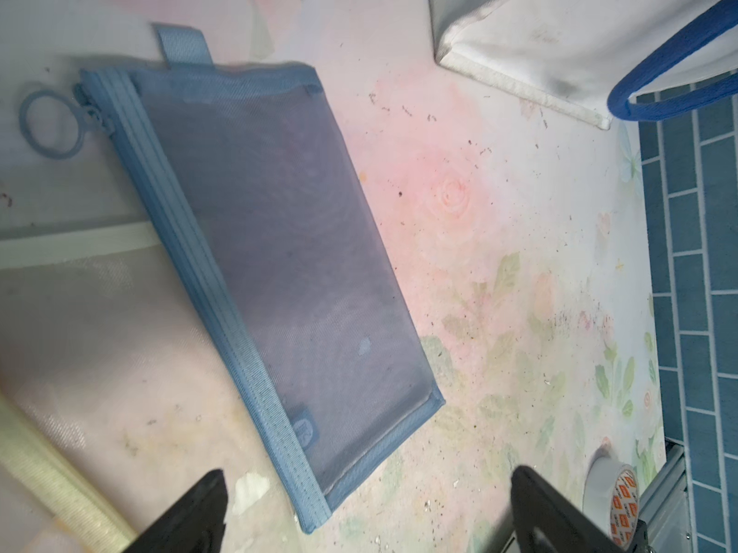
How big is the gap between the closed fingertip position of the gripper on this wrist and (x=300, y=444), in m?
0.101

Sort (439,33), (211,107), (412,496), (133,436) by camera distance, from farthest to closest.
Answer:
1. (439,33)
2. (412,496)
3. (211,107)
4. (133,436)

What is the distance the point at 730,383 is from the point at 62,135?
0.822 meters

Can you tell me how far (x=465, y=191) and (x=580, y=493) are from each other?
1.152ft

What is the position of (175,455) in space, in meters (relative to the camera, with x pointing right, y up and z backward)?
(-0.094, -0.081, -0.146)

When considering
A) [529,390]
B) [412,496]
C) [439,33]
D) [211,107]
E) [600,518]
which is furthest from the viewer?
[600,518]

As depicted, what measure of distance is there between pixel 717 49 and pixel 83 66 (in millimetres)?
418

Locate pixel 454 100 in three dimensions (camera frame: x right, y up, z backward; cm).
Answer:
(7.1, 13.6, -26.7)

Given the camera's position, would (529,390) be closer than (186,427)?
No

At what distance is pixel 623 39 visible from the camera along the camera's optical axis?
0.242m

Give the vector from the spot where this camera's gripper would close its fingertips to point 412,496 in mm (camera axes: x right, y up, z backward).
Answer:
(31, -94, -125)

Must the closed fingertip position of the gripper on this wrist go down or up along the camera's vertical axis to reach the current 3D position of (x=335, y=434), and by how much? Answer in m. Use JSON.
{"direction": "down", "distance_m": 0.036}

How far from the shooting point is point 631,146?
1.559ft

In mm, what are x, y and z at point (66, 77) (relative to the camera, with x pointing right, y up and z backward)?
(-129, 80, -138)

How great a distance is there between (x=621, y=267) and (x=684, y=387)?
29.5cm

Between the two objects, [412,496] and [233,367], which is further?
[412,496]

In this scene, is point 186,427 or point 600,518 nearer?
point 186,427

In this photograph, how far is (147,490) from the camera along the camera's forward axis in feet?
0.454

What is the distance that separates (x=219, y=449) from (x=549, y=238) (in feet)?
1.141

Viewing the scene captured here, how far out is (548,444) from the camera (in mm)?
315

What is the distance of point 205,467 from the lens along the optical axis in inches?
5.97

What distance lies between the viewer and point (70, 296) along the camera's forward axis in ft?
0.431

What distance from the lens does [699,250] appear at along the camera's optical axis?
503mm

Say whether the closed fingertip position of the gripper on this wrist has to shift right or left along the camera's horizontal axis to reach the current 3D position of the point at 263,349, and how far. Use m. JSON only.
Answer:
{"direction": "left", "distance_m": 0.059}

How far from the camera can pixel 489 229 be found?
283 mm

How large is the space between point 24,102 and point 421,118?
218 millimetres

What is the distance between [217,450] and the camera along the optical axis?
0.510ft
